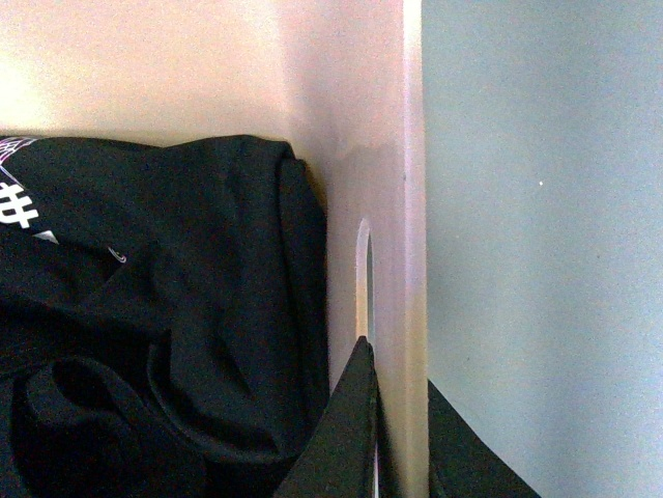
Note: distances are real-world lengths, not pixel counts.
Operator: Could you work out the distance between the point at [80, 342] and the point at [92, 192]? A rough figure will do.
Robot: About 0.08 m.
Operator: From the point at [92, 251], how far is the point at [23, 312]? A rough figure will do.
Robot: About 0.04 m.
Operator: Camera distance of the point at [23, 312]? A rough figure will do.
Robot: About 0.21 m.
